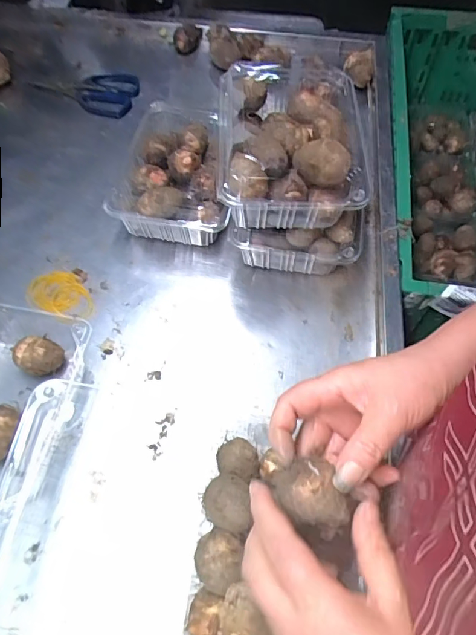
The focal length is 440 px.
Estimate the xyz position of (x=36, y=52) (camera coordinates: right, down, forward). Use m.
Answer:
(-0.296, -0.389, 0.653)

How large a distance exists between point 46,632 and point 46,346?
0.23 m

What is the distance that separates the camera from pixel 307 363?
1.436 feet

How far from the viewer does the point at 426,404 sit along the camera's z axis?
270 mm

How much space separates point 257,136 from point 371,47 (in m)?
0.38

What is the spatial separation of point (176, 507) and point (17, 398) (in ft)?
0.59

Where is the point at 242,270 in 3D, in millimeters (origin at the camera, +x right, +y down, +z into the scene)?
(5, -51, 488)

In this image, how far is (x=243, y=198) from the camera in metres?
0.38

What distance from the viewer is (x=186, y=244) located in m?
0.50

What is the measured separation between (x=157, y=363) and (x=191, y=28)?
507 millimetres

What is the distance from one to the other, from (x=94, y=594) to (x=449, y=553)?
28.4 centimetres

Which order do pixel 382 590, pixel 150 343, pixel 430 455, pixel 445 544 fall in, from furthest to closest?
pixel 150 343, pixel 430 455, pixel 382 590, pixel 445 544

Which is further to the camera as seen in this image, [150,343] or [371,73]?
[371,73]

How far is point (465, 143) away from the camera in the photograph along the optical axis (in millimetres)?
802

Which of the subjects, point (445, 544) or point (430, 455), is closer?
point (445, 544)

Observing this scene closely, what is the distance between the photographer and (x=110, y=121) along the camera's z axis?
58.5 cm

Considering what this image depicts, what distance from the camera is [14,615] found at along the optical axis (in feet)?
1.10

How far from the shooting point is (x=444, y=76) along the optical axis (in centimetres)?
78.6

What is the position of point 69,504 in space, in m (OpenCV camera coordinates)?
(-0.141, 0.157, 0.372)

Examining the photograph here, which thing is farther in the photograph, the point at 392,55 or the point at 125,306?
the point at 392,55

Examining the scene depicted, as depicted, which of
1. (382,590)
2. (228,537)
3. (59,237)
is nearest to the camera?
(382,590)

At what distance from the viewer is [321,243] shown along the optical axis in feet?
1.44

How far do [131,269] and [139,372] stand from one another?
122mm
